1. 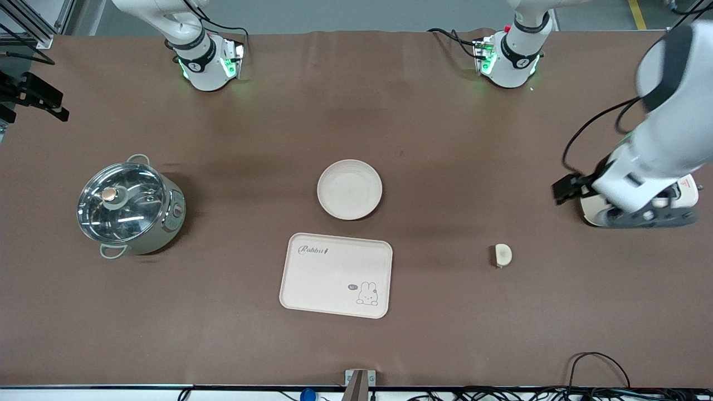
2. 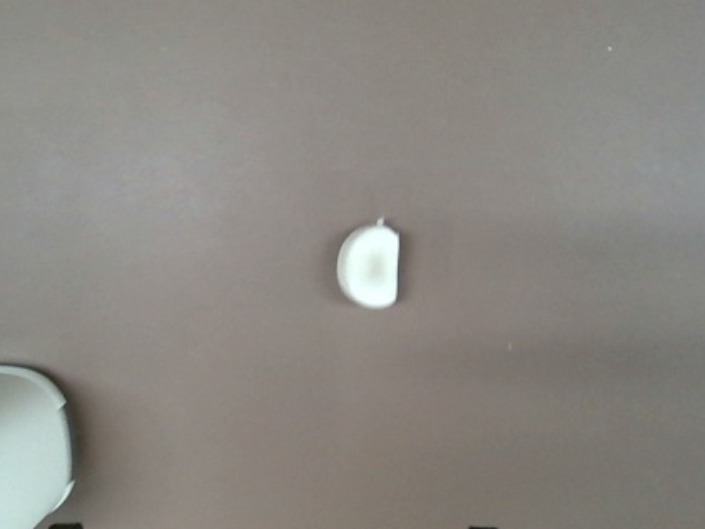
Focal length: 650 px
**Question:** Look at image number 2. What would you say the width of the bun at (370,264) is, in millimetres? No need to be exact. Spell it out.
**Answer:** forty-nine millimetres

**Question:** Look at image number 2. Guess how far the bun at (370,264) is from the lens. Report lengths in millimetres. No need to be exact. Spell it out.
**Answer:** five hundred nineteen millimetres

